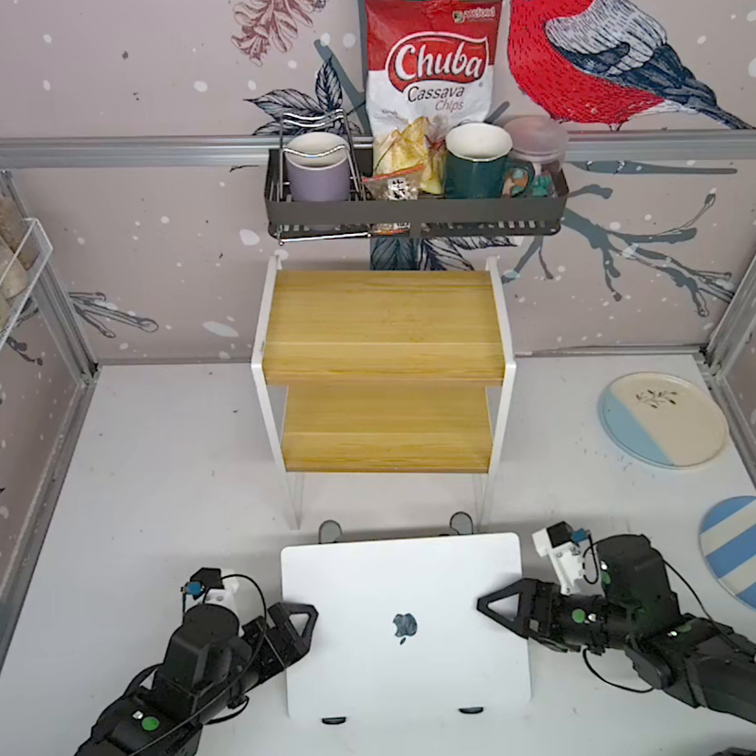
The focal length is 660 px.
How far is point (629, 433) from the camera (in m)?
1.119
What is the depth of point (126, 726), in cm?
60.8
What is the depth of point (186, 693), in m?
0.634
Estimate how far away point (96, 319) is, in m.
1.208
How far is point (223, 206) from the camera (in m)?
1.026
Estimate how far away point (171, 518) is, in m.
1.005
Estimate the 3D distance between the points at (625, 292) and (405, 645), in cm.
76.8
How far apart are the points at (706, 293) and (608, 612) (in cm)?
74.6
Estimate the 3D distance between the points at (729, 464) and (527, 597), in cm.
53.1
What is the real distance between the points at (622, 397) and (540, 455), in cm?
20.3
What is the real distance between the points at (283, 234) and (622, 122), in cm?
52.2
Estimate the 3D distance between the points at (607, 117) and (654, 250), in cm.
27.6
